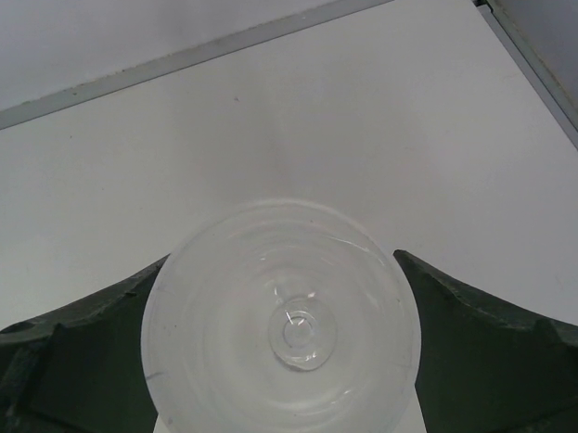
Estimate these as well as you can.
(1) Would point [298, 17] be more than 15 cm from the camera in this shot? (yes/no)
Solution: Yes
(2) From the camera, how far is point [24, 96] (centimeters)? Leave out the unit.
Solution: 33
(3) distance from point [298, 17] to point [227, 123] (centimeters)? Leave out the unit.
Solution: 13
(4) Not the pixel distance, the real one: how far is point [504, 74] from point [24, 96] (centimeters)? Leave out the unit.
Solution: 43
(5) Which one is deeper in the image, point [150, 283] or point [227, 123]?
Solution: point [227, 123]
(6) Which is at a greater distance from the camera, point [59, 110] or point [384, 237]?
Solution: point [59, 110]
(7) So how far away from us is point [504, 74] in this picture (centimeters)? Leave out the unit.
Solution: 31
(8) How far does point [384, 237] sit from point [150, 283] (centimeters)? Leave out the unit.
Solution: 19
